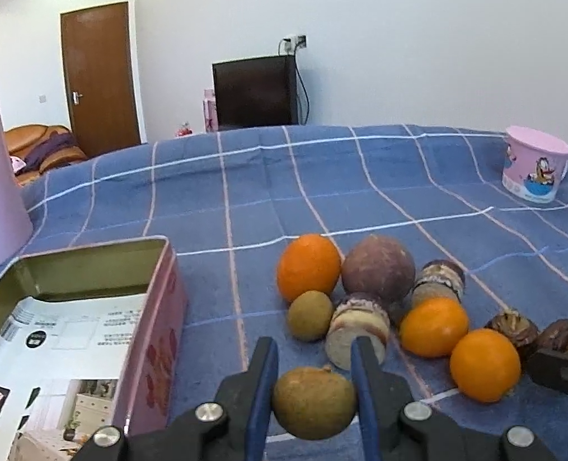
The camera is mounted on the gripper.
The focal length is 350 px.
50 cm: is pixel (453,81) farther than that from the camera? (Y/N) Y
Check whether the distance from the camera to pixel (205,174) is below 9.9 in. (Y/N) N
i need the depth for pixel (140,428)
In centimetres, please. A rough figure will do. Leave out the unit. 12
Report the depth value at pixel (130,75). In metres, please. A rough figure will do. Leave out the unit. 3.71
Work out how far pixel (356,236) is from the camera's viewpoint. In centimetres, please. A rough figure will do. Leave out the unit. 30
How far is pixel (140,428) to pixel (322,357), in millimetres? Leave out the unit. 104
